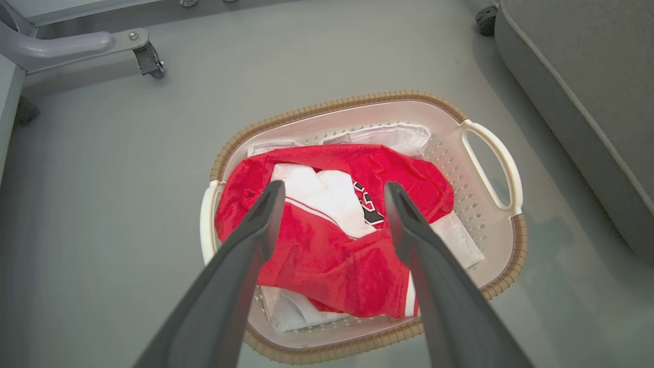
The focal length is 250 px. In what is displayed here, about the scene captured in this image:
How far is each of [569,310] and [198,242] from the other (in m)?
0.567

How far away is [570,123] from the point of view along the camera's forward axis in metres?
0.383

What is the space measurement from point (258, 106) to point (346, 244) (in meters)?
0.321

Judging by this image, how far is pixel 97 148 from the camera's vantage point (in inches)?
16.34

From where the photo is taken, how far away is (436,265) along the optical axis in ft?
0.239

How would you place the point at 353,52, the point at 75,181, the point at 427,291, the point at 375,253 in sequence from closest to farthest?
the point at 427,291 < the point at 375,253 < the point at 75,181 < the point at 353,52

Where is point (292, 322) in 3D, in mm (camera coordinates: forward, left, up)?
(242, 37, -145)

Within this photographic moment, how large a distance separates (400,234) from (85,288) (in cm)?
47.1

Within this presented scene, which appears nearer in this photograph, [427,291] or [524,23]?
[427,291]

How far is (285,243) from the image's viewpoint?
242 mm

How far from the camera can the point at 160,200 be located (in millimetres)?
387

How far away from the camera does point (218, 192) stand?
24.3cm

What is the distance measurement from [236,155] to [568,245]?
1.723 feet

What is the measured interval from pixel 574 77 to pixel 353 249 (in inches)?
16.27

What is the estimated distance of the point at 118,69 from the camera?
47.7 centimetres

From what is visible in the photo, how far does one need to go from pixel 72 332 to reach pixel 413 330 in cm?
44.5

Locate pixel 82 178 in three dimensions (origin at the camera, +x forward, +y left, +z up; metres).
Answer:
(0.394, 0.411, -0.005)

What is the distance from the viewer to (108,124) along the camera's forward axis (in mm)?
433

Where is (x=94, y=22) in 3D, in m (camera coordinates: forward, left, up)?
(0.488, 0.491, 0.319)

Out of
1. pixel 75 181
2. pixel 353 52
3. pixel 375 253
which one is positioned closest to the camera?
pixel 375 253

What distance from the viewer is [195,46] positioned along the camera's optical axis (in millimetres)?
509

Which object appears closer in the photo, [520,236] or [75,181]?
[520,236]

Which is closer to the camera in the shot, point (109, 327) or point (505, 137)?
point (109, 327)
